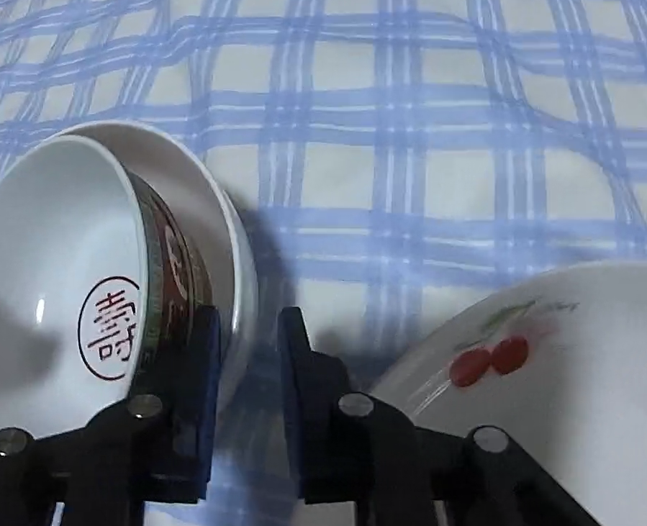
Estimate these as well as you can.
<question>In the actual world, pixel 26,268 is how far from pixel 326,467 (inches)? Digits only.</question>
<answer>5.8</answer>
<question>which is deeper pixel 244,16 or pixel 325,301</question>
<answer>pixel 244,16</answer>
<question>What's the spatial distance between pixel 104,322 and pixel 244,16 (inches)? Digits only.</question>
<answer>7.0</answer>
